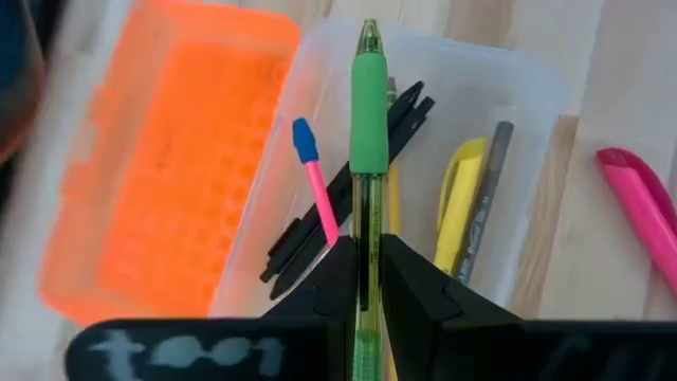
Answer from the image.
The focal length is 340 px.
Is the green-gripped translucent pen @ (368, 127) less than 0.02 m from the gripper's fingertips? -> No
